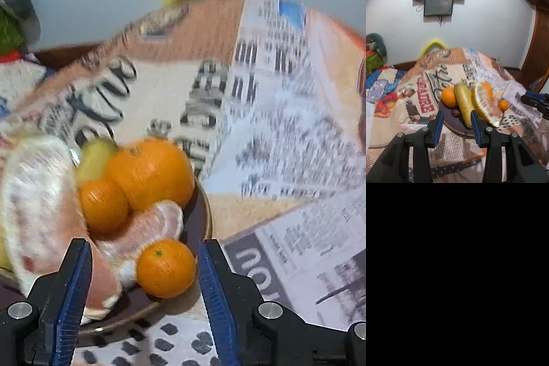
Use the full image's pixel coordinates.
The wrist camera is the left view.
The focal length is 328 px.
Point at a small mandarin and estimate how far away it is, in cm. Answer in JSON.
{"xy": [166, 268], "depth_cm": 17.1}
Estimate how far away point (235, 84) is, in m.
0.39
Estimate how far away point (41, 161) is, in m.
0.19
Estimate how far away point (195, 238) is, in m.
0.21
